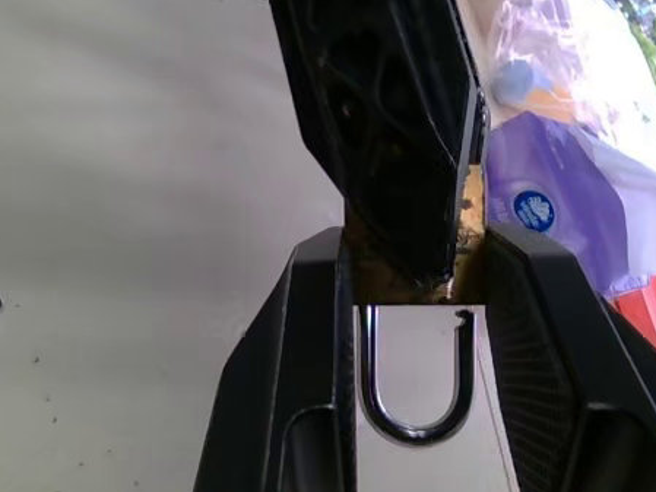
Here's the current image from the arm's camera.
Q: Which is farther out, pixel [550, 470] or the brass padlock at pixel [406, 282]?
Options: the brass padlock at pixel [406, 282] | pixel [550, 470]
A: the brass padlock at pixel [406, 282]
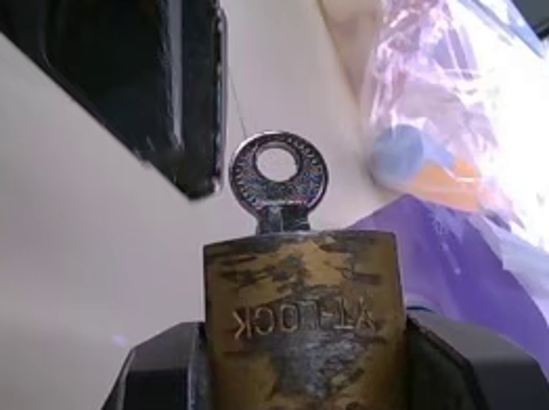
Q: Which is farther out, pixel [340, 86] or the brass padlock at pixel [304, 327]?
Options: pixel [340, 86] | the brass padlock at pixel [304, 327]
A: pixel [340, 86]
